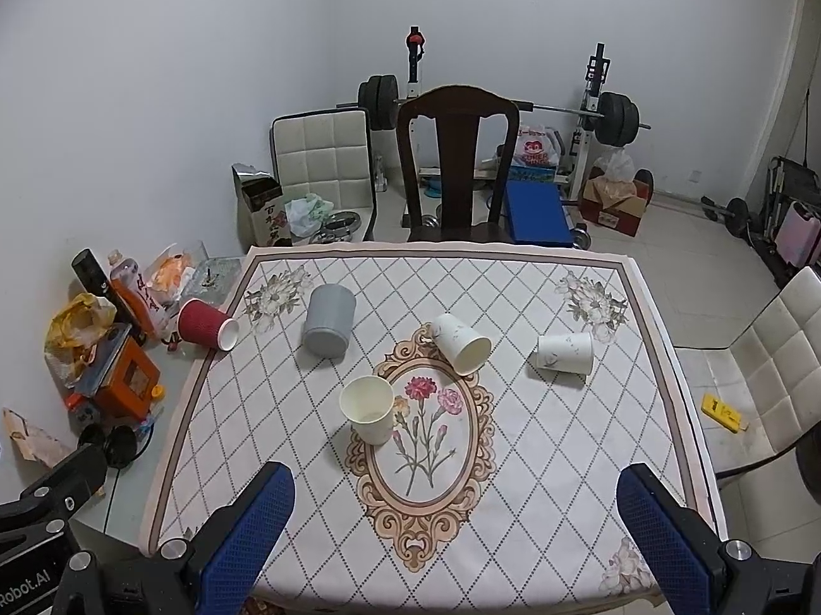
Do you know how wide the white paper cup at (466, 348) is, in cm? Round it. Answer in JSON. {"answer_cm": 6}
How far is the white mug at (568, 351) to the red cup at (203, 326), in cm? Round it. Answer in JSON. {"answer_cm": 65}
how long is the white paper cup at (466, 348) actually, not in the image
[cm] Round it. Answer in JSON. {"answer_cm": 11}
